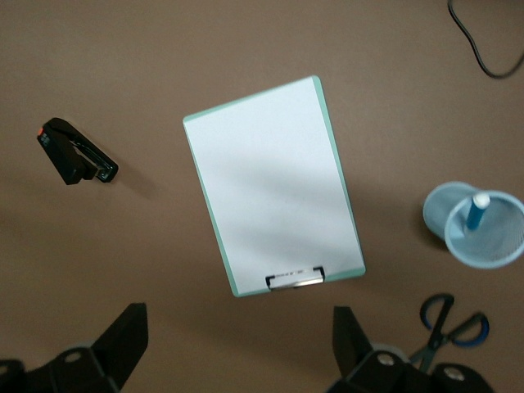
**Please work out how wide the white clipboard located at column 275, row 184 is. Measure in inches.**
8.7

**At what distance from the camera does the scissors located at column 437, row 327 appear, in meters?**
0.478

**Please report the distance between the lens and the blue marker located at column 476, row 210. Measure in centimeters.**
35.6

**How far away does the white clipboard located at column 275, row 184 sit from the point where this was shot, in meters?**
0.494

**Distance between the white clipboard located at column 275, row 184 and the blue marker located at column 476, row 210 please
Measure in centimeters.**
26.4

